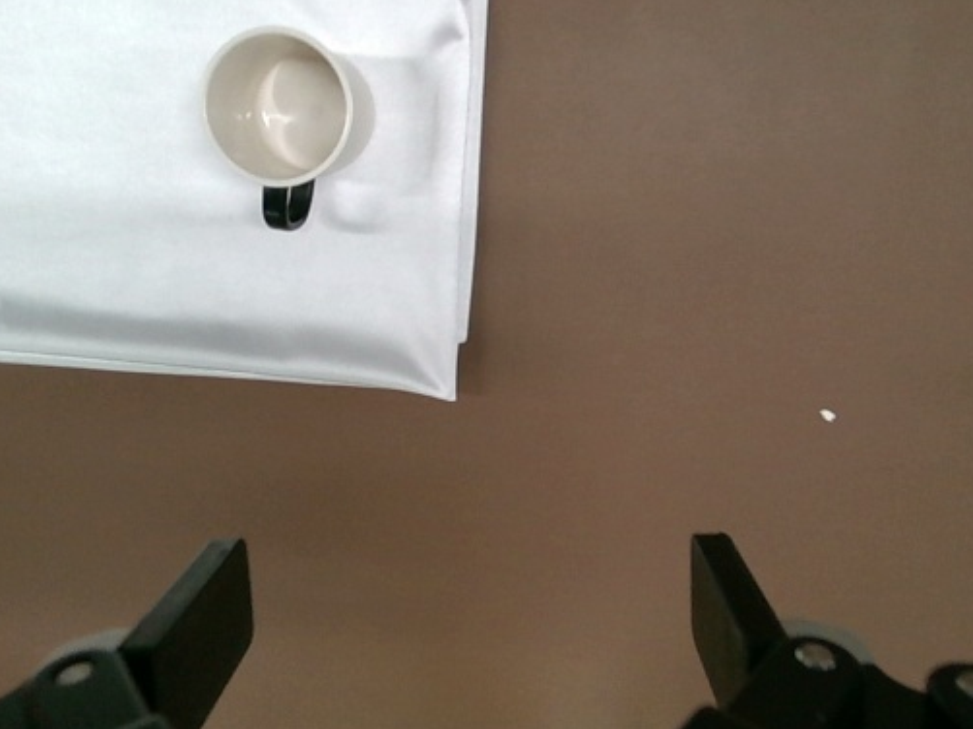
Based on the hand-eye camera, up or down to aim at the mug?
up
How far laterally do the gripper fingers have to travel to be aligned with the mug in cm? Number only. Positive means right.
-15.8
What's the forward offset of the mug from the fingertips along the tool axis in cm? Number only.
38.6
